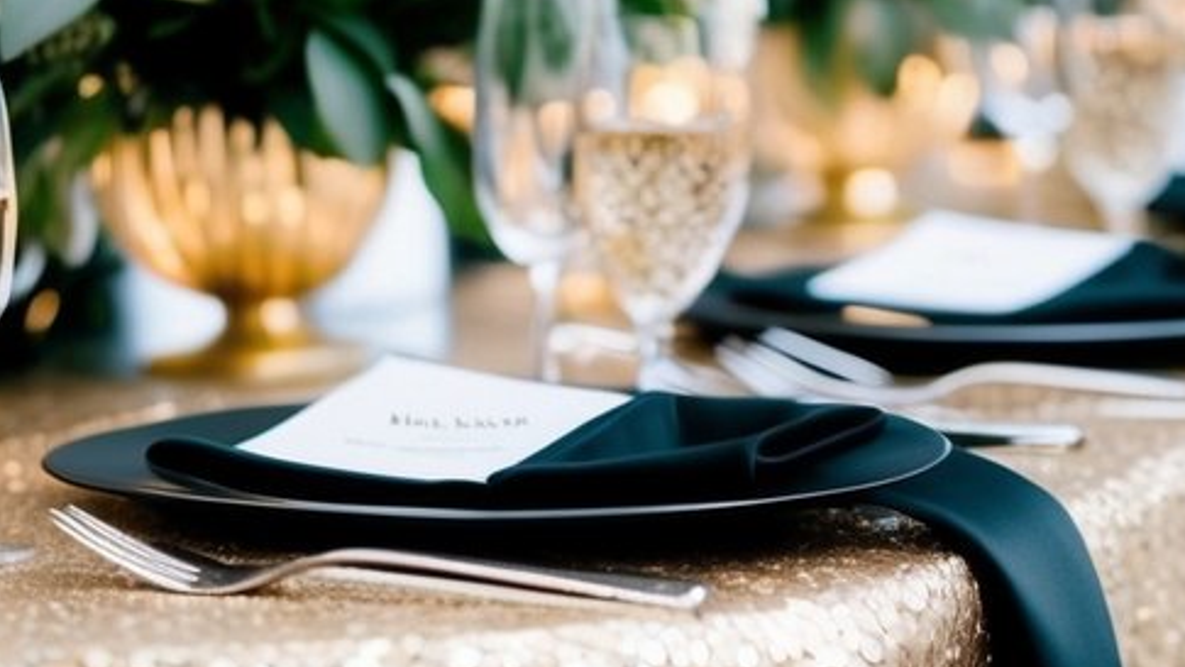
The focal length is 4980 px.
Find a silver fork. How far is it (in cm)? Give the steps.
Pixel: (384, 560)
Opposite edges: (52, 519), (704, 597)
Size in the image = √((704 - 52)² + (597 - 519)²) = 657 px
True size ≈ 20.1 cm
Distance from the camera = focal length · true size / size in the image = 4980 · 20.1 / 657 = 152.4 cm
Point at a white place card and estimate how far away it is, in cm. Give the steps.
Pixel: (428, 421)
Opposite edges: (250, 436), (624, 397)
Size in the image = √((624 - 250)² + (436 - 397)²) = 376 px
True size ≈ 12.4 cm
Distance from the camera = focal length · true size / size in the image = 4980 · 12.4 / 376 = 164.2 cm
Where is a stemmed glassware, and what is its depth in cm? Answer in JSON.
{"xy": [536, 125], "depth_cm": 181.2}
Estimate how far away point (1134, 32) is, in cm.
218.6
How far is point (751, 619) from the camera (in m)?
1.498
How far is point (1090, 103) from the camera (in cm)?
220.3
